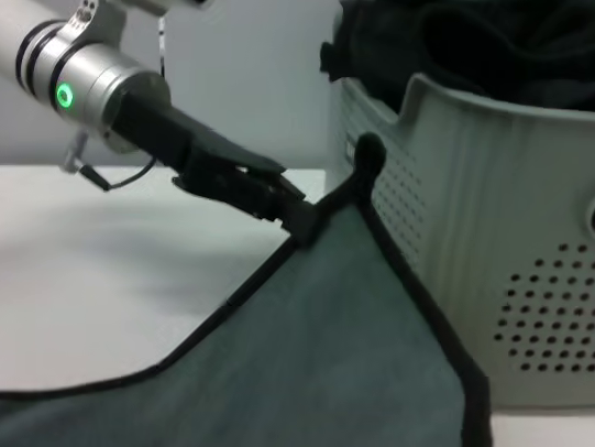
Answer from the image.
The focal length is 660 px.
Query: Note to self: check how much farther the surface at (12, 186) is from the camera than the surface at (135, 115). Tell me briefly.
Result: Estimated 226 mm.
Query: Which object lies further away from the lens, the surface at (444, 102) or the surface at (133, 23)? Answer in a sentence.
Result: That's the surface at (133, 23).
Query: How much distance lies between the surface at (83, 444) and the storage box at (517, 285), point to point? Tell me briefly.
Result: Looks like 242 mm.
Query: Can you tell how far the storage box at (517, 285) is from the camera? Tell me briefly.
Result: Around 356 mm.
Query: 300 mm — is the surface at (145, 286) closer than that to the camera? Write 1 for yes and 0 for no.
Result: 0
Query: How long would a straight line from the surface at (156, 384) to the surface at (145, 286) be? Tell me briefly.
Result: ~118 mm
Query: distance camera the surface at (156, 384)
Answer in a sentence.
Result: The surface at (156, 384) sits about 392 mm away.
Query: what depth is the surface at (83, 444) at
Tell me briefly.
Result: Roughly 349 mm.
